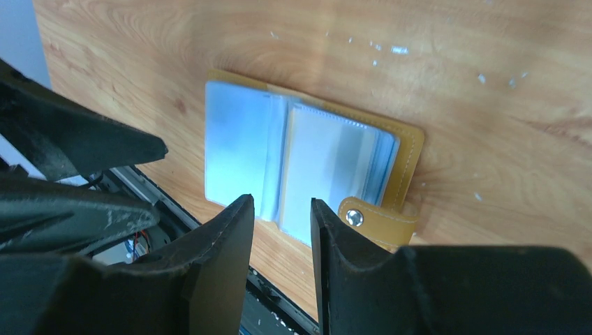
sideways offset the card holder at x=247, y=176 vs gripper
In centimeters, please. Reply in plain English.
2.8cm left, approximately.
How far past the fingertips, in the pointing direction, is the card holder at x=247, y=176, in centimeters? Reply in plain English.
The card holder at x=247, y=176: 5.3cm.
